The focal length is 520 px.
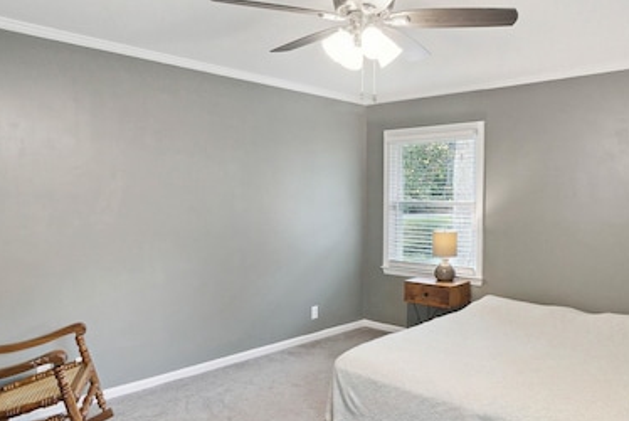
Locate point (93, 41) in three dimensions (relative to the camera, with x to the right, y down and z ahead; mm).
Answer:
(-1418, -1078, 3551)

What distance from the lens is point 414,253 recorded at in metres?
5.12

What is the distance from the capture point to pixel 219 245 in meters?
4.25

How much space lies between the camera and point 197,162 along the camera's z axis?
4.11 meters

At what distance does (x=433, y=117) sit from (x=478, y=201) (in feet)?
3.06

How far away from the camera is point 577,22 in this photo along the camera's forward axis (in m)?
3.01

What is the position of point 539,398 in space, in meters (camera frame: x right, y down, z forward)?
(1.05, 0.88, 2.34)

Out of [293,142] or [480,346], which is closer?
[480,346]

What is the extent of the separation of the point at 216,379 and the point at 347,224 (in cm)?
209

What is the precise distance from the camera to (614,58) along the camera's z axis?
3.72 meters

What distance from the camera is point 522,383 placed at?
99.2 inches

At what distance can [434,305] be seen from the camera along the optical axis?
4476mm

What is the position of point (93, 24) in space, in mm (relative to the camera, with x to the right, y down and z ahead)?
(-1300, -1089, 3266)

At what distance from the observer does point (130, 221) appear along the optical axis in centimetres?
374

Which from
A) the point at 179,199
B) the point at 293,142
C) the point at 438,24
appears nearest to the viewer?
the point at 438,24

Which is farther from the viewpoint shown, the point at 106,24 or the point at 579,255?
the point at 579,255

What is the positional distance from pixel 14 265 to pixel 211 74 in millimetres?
1964

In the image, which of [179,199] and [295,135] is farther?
[295,135]

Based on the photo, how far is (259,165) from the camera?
4539 millimetres

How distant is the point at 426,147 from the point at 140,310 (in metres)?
2.93

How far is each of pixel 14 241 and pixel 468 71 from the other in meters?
3.42

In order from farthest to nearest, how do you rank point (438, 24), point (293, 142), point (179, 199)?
point (293, 142) → point (179, 199) → point (438, 24)

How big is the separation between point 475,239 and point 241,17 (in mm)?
2766
